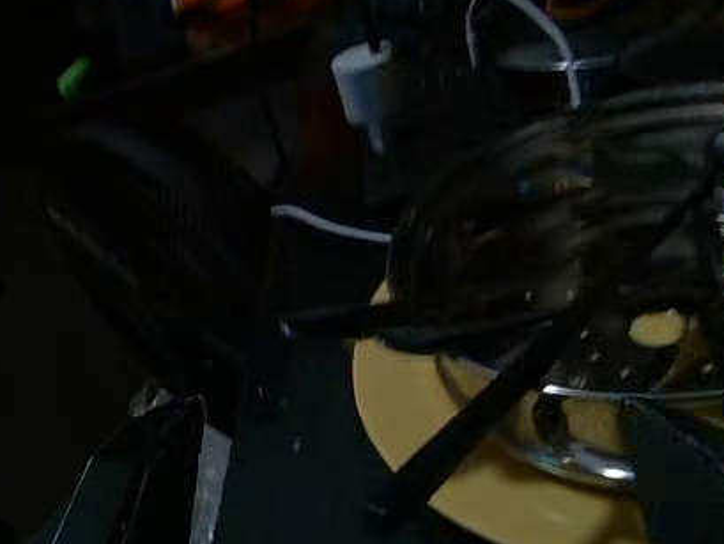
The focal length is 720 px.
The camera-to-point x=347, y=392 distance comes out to 28.3 centimetres.
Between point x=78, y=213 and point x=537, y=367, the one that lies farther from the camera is point x=78, y=213.
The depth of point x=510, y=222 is 27.9 centimetres.
